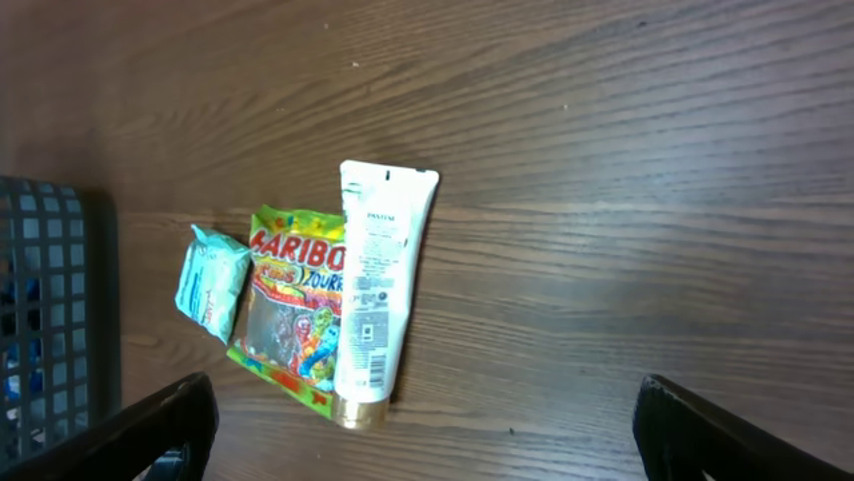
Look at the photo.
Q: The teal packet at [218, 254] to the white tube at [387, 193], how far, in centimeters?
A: 21.2 cm
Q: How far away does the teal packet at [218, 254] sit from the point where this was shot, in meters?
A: 0.439 m
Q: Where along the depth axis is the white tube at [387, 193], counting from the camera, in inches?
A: 13.4 in
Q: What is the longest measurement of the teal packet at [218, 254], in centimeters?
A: 10.1 cm
